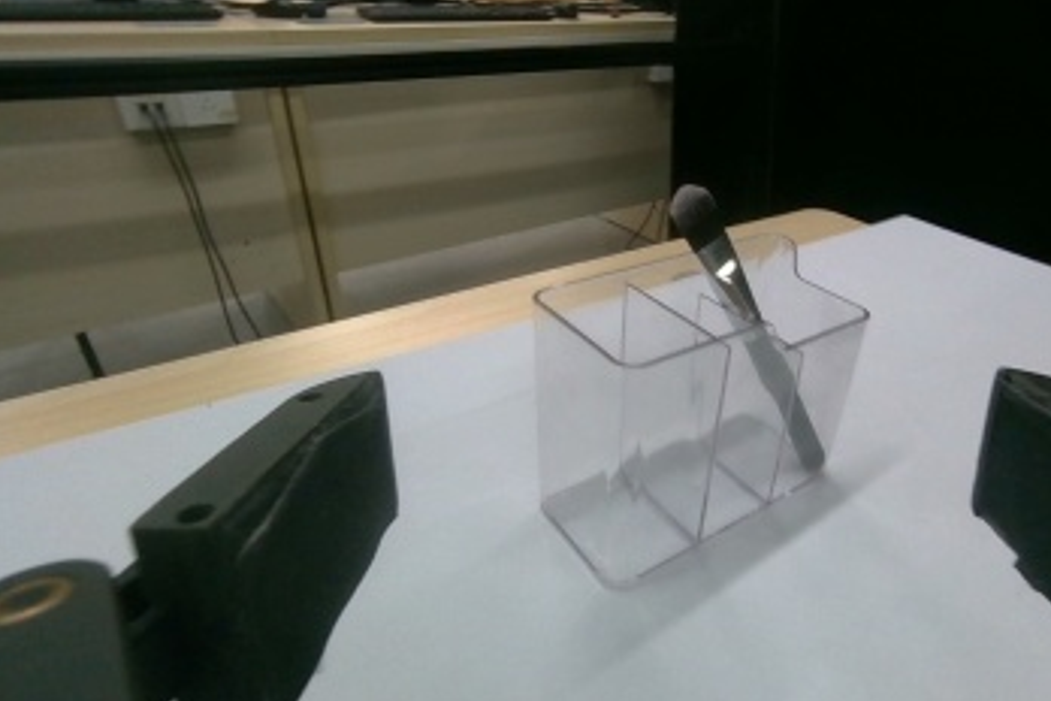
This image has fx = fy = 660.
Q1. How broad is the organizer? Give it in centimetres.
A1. 13.3

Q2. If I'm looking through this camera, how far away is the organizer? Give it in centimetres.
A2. 21.6

